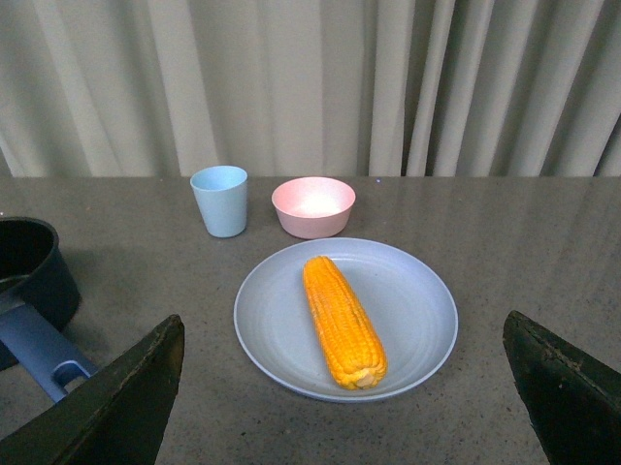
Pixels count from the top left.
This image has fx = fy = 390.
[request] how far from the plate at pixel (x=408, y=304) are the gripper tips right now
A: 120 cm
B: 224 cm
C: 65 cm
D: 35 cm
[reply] D
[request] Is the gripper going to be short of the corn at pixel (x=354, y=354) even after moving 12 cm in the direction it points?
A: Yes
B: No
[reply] A
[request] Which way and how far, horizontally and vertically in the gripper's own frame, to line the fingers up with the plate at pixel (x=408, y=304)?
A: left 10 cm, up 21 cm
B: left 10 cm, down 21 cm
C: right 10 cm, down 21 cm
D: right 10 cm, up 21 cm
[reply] C
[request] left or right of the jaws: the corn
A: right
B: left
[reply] A
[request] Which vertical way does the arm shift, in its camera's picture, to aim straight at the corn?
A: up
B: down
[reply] B
